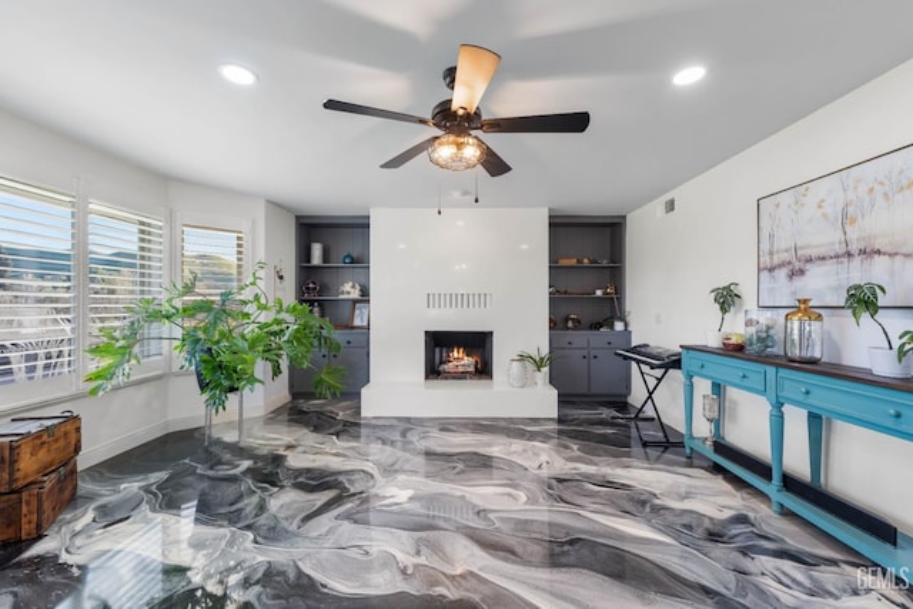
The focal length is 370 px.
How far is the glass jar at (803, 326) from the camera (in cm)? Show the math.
Edges: (803, 297), (803, 363)
True span ≈ 37.2 cm
Span in the image = 363 − 297 = 66 px
Distance = focal length × true span ÷ span in the image = 370 × 37.2 ÷ 66 = 208.5 cm
